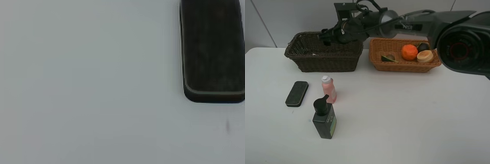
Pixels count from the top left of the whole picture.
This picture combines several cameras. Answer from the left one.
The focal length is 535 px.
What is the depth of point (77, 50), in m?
0.46
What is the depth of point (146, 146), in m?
0.41
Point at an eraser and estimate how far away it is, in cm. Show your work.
Location: (215, 56)
Opposite edges: (181, 46), (244, 43)
Span in the image = √((244 - 181)² + (46 - 43)²) = 63 px
Physical span ≈ 5.1 cm
Depth = focal length · physical span / span in the image = 535 · 5.1 / 63 = 43.3 cm
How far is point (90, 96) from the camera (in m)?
0.43
